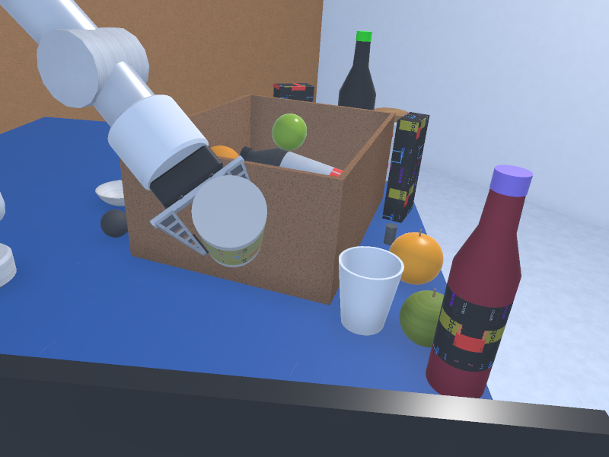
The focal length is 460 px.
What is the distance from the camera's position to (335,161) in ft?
3.012

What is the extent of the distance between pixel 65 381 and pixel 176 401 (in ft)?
0.242

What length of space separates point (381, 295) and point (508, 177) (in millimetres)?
193

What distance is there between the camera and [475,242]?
398 millimetres

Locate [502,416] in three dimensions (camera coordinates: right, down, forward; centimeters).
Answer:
(12.7, 12.1, 29.4)

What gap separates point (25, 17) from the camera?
1.302 ft

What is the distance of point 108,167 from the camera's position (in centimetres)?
97.5

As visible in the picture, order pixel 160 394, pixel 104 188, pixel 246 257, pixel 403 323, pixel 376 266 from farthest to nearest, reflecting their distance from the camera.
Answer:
pixel 104 188, pixel 376 266, pixel 403 323, pixel 246 257, pixel 160 394

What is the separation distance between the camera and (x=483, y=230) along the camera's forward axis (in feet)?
1.291

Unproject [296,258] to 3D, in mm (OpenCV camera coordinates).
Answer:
(-10, 38, 569)

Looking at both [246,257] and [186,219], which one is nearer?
[246,257]

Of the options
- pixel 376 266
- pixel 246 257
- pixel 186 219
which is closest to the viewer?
pixel 246 257

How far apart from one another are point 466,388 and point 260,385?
0.782ft

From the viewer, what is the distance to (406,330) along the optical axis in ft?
1.671

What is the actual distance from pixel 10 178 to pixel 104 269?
0.428 metres

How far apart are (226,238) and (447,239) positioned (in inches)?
105.55

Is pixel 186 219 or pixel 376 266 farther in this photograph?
pixel 186 219

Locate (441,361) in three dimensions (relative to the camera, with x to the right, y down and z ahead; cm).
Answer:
(13.4, 13.1, 44.7)

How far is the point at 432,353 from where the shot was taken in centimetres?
46.2

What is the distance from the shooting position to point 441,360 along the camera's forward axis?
446 millimetres

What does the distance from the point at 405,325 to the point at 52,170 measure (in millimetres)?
797

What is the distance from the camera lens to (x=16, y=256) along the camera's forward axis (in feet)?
2.094
